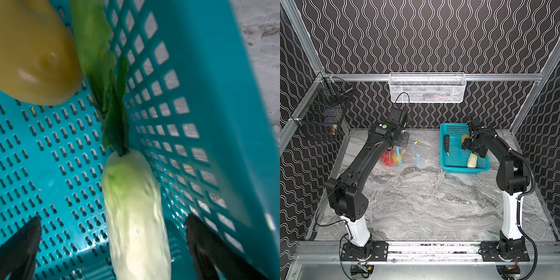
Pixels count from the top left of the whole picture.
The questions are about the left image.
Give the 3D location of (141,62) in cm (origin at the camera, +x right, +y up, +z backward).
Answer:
(0.0, 3.7, -8.1)

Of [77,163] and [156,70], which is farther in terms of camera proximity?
[77,163]

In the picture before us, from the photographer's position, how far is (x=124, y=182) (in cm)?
11.7

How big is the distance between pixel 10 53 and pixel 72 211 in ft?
0.461

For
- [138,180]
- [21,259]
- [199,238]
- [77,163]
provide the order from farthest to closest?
[77,163] > [138,180] > [199,238] > [21,259]

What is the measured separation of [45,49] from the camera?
3.61 inches

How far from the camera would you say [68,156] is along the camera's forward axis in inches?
5.76

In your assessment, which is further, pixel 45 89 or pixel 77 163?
pixel 77 163

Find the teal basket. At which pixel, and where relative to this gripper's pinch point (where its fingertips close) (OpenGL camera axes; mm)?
[214,97], offset (39, 60, 42)

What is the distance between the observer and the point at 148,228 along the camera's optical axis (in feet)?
0.410

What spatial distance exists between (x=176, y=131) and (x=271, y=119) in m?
0.135

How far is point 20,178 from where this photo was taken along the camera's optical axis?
145 millimetres

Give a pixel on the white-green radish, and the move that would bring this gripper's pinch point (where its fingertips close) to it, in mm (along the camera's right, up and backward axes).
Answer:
[135,218], offset (13, -8, -27)

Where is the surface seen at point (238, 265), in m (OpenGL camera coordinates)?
(0.037, -0.046, -0.069)

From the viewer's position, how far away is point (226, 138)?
55 millimetres

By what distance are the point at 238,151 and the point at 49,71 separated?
0.364 feet

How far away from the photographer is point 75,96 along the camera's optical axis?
0.139m

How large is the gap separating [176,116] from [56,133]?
12.1 centimetres

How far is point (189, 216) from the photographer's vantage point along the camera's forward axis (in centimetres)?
10.6
